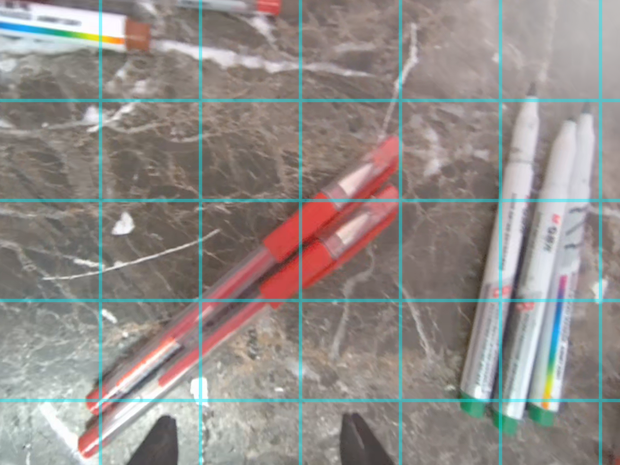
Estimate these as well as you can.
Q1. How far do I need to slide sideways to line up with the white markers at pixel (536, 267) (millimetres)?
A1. right by 121

